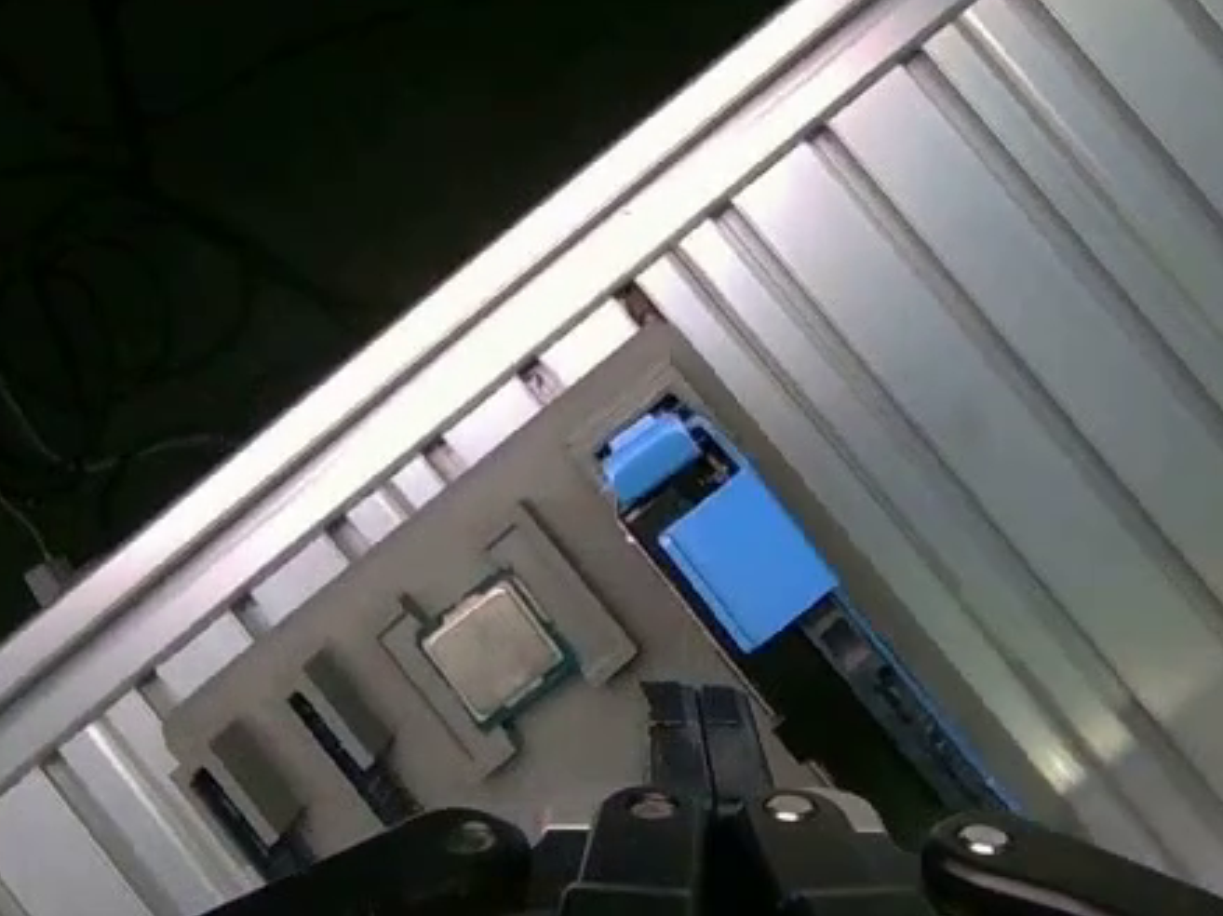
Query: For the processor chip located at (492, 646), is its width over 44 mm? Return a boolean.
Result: false
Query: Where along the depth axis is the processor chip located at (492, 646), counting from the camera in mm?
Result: 332 mm
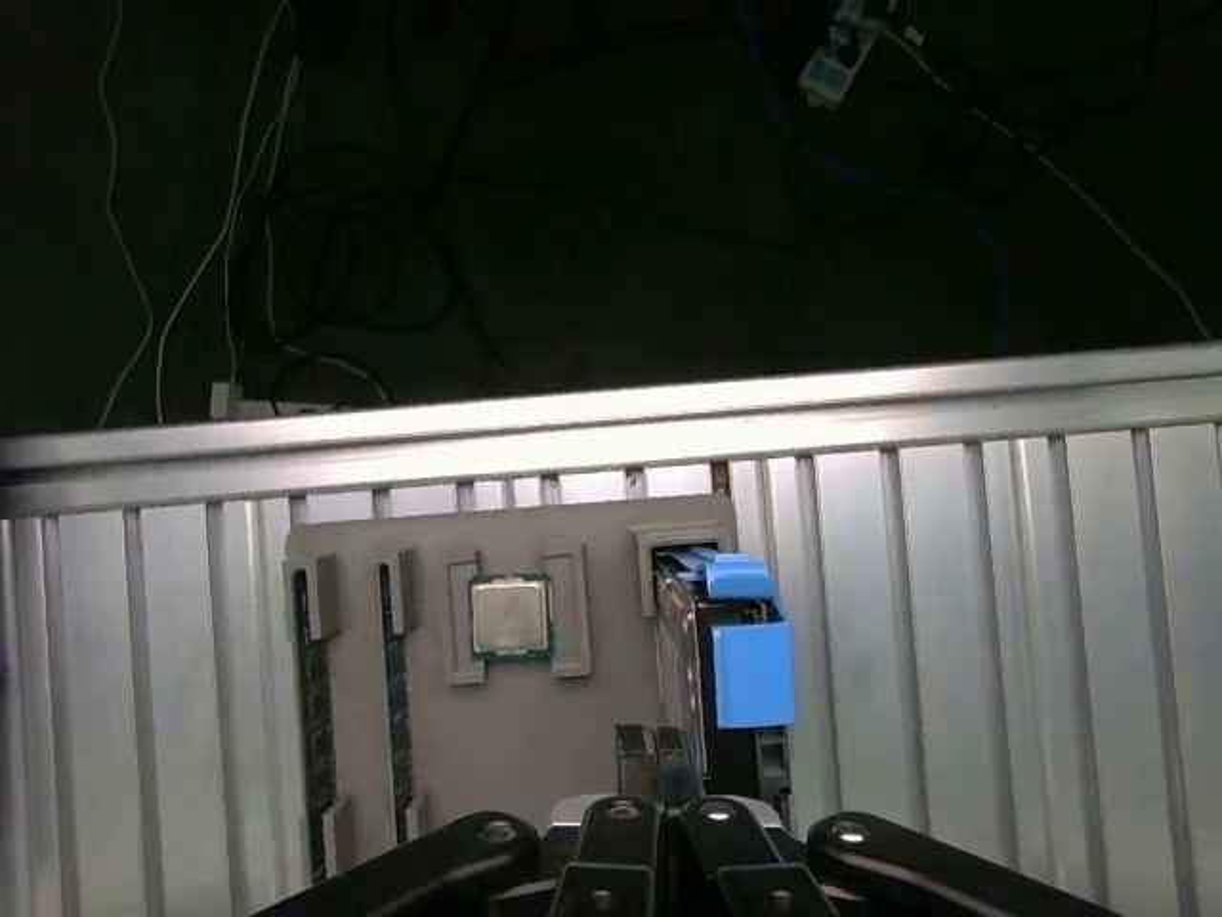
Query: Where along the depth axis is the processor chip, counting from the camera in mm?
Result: 333 mm
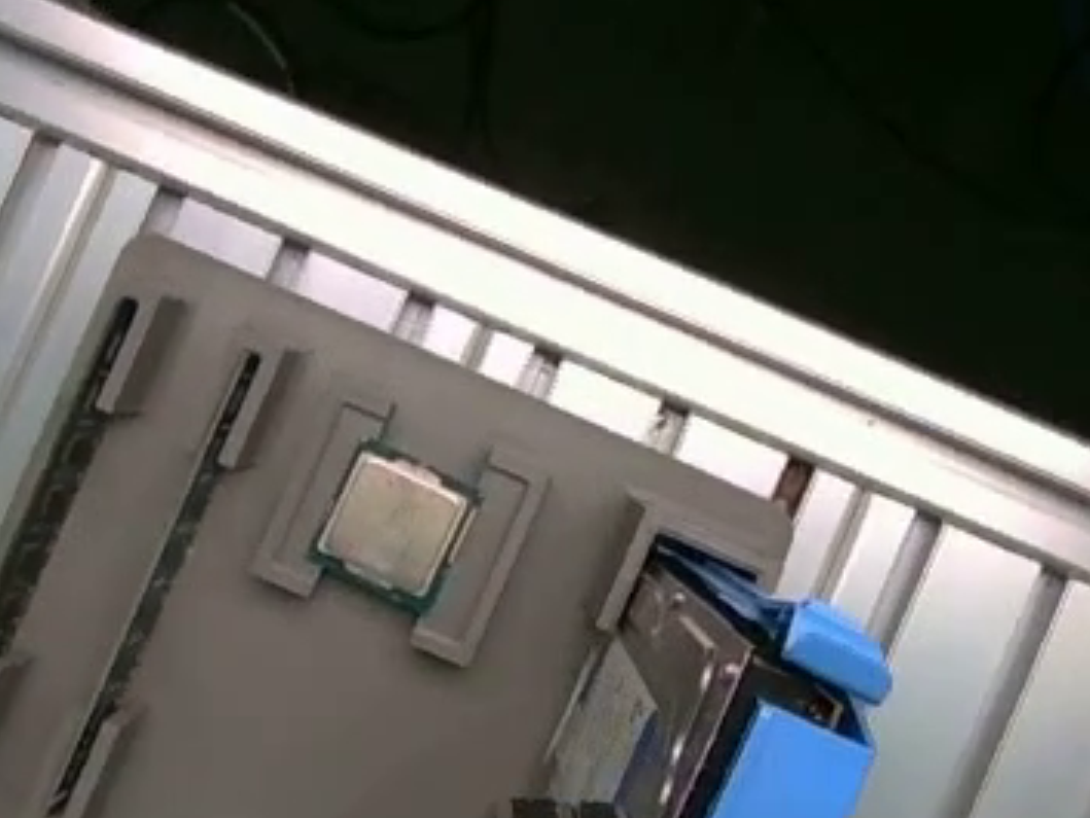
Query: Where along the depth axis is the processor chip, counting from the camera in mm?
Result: 333 mm
